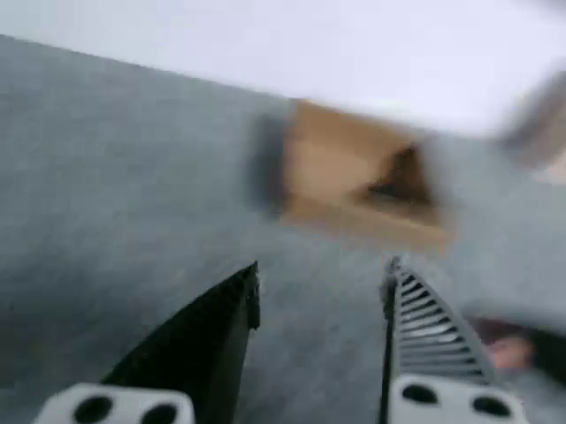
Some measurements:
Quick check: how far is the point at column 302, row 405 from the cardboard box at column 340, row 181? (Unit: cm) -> 21.9 cm
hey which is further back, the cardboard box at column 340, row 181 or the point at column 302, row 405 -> The cardboard box at column 340, row 181
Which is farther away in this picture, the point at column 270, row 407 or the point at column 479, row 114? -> The point at column 479, row 114
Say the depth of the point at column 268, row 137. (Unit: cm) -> 42.0 cm
